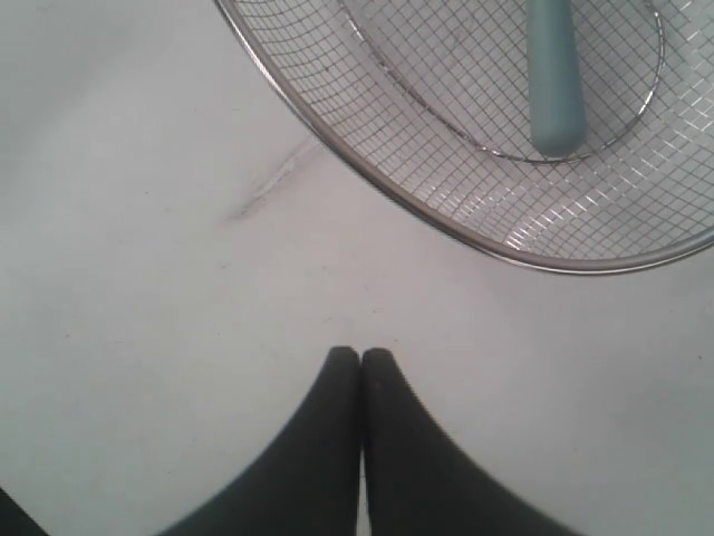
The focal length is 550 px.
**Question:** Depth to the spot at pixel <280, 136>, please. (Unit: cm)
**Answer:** 29.1 cm

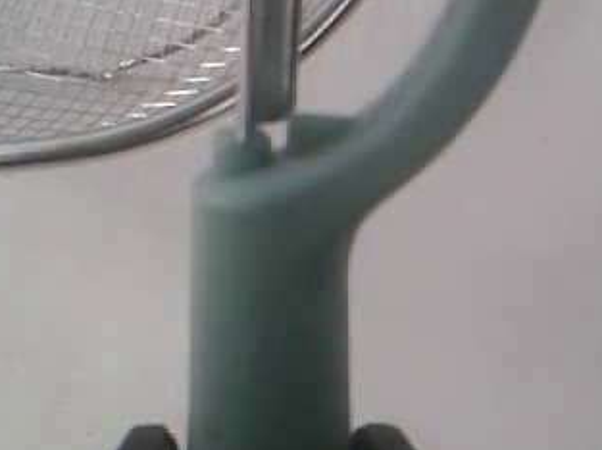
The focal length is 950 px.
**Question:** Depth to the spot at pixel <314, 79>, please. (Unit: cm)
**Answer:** 27.0 cm

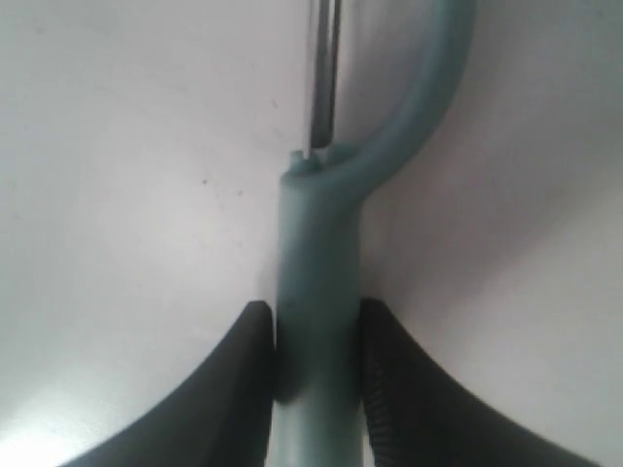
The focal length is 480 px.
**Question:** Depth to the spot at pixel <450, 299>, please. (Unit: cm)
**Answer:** 11.8 cm

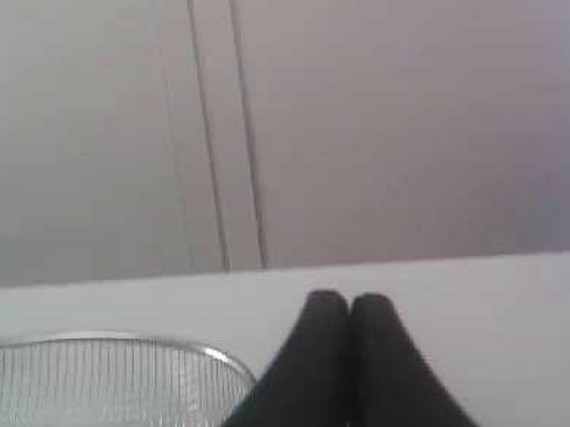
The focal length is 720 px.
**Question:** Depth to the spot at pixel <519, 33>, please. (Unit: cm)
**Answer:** 96.8 cm

